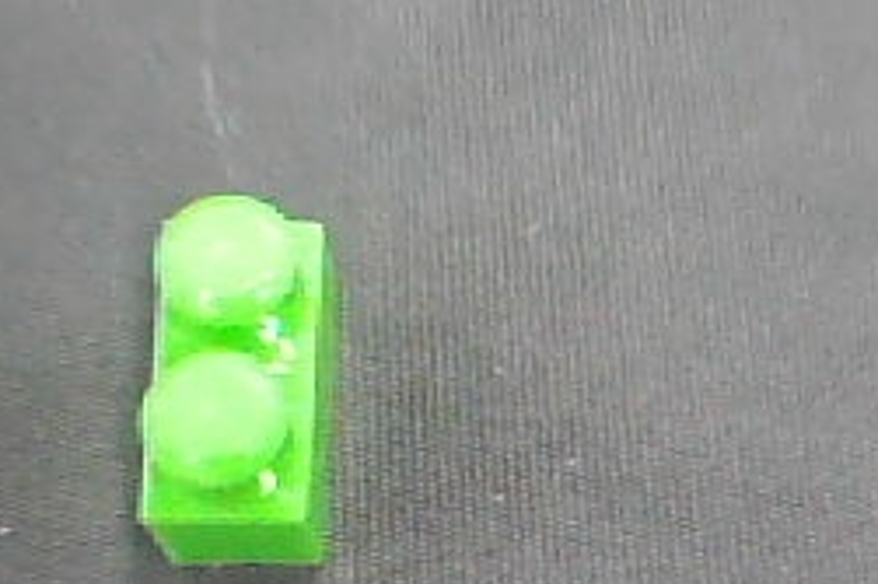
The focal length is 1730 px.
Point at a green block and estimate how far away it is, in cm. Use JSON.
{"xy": [239, 410], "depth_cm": 31.0}
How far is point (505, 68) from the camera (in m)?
0.396
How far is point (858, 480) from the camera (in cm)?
37.1
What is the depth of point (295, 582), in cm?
35.4
